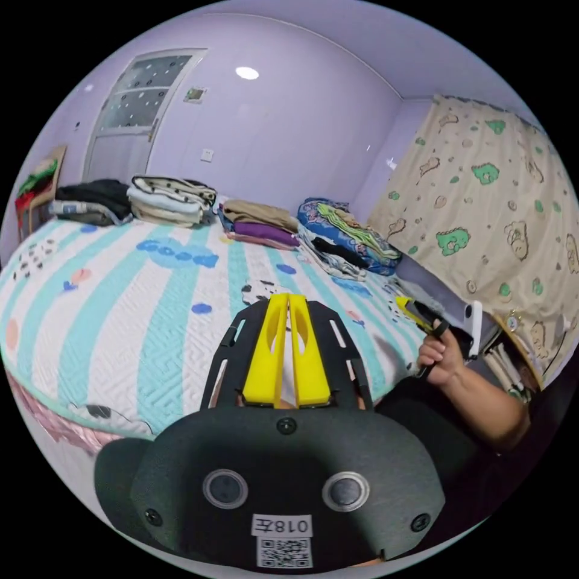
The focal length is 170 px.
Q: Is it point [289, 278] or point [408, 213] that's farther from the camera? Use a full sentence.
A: Comparing how far point [289, 278] and point [408, 213] are from the camera, the farther is point [408, 213].
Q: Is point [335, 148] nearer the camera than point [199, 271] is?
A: No
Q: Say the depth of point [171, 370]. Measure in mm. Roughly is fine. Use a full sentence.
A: The image puts point [171, 370] at a depth of 191 millimetres.
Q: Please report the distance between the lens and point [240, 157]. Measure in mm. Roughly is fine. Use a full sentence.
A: In camera coordinates, point [240, 157] has a depth of 1285 millimetres.
